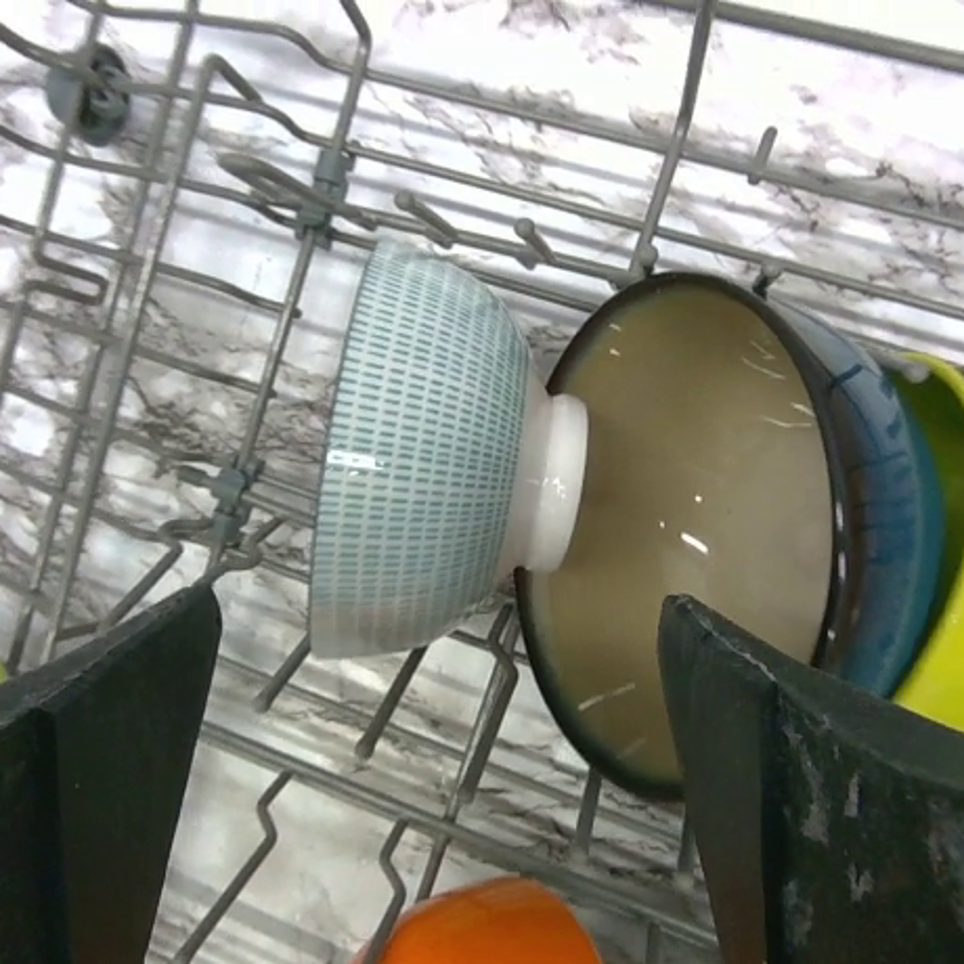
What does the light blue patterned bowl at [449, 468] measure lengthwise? 89 mm
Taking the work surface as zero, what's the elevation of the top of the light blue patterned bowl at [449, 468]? 143 mm
